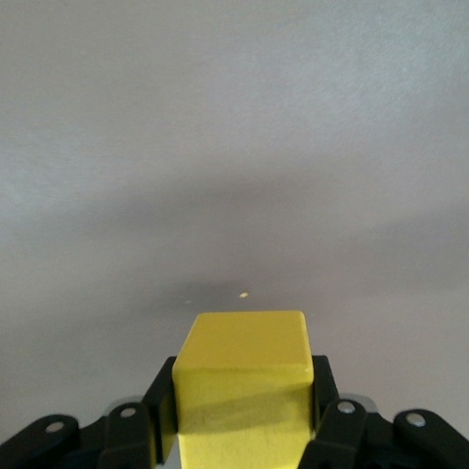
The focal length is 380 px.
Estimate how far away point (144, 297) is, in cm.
30.4
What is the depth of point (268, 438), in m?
0.133
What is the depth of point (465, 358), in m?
0.300
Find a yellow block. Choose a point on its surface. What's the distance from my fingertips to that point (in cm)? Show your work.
Where the fingertips would meet: at (247, 373), depth ≈ 16.4 cm
Yellow block: at (242, 371), depth ≈ 13.0 cm
Ahead = object depth − fingertip depth = 13.0 − 16.4 = -3.4 cm
Right of the fingertips ≈ 0.1 cm
Down from the fingertips ≈ -1.3 cm
Total distance = √(ahead² + right² + down²) = √((-3.4)² + 0.1² + (-1.3)²) = 3.6 cm
